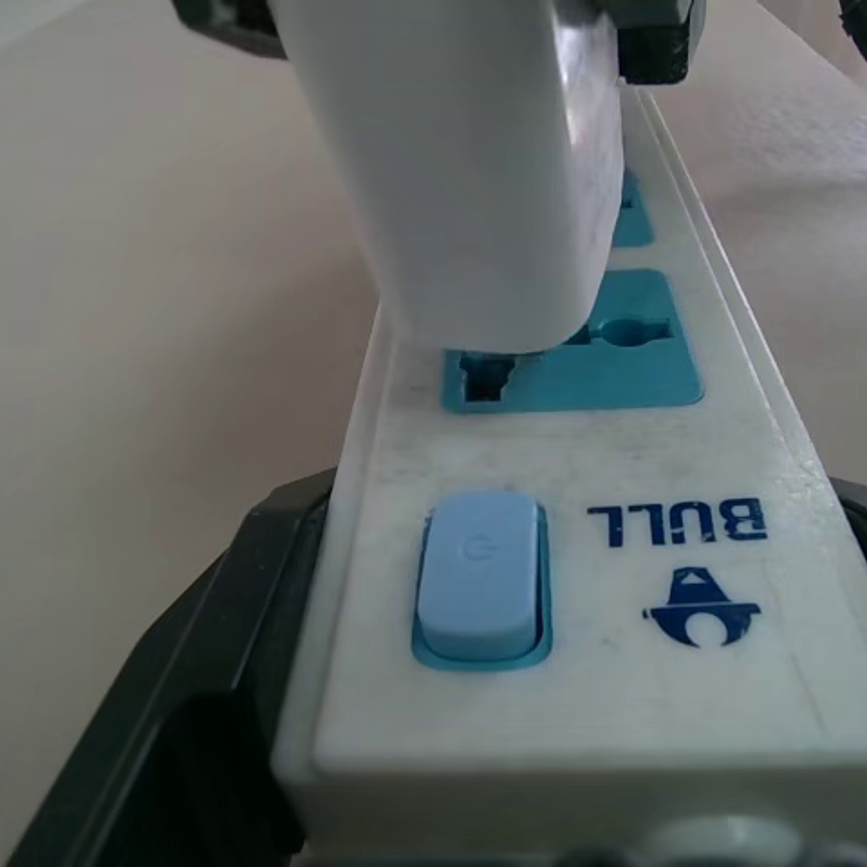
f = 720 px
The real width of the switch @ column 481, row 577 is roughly 1 cm.
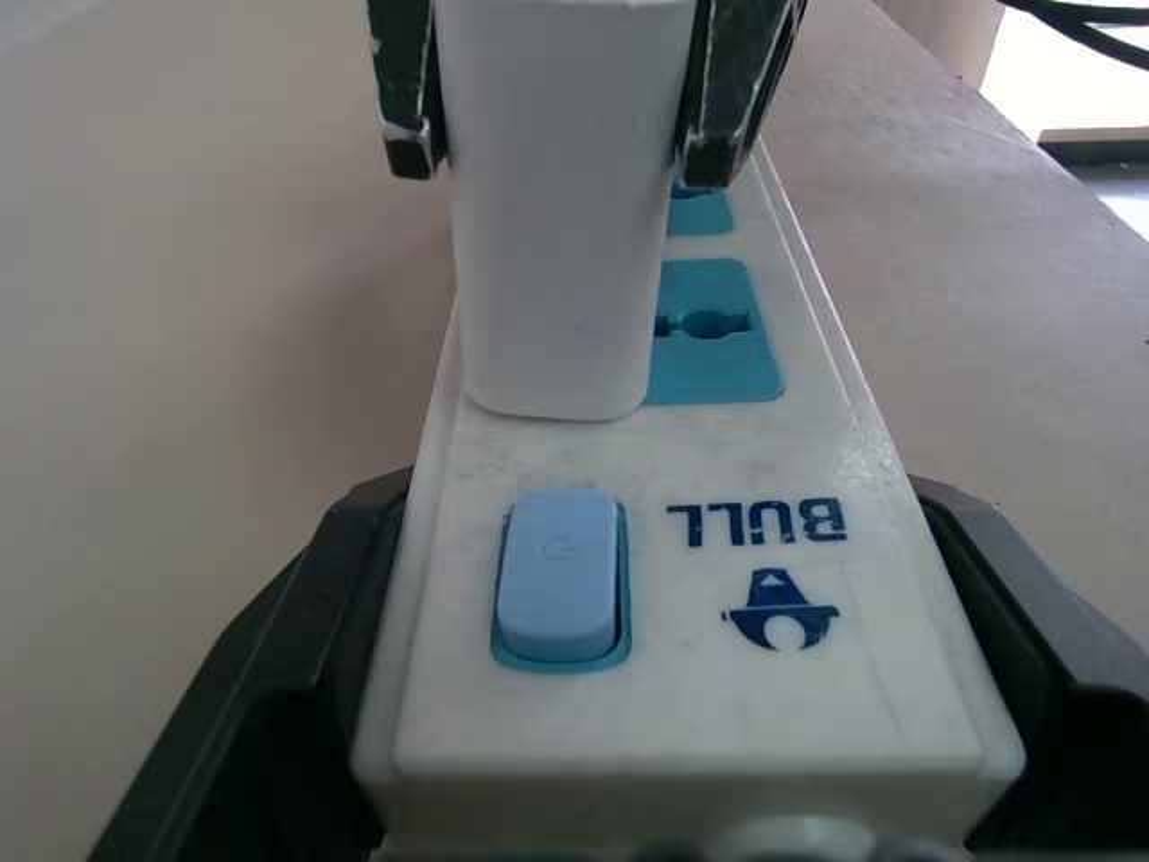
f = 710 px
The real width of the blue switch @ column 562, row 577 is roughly 1 cm.
